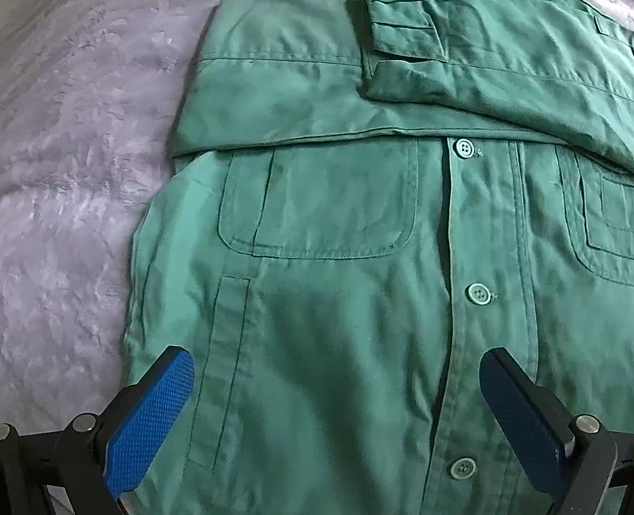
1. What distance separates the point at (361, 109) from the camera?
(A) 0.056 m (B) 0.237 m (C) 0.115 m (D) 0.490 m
B
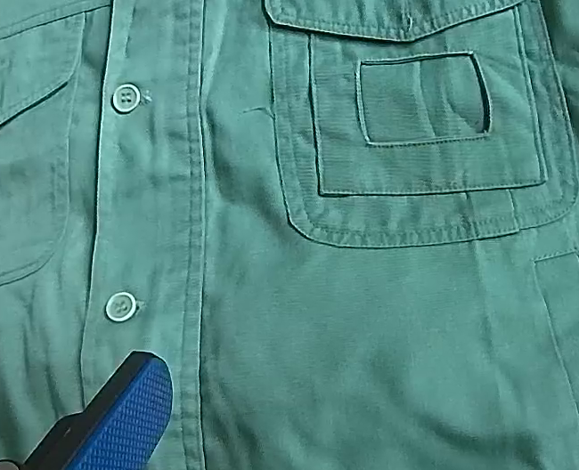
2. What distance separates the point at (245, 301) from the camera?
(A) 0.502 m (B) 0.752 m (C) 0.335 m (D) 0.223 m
D
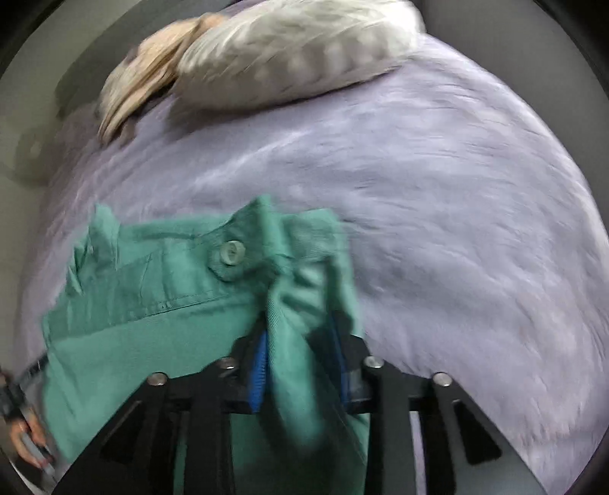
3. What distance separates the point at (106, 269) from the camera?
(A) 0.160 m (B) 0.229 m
A
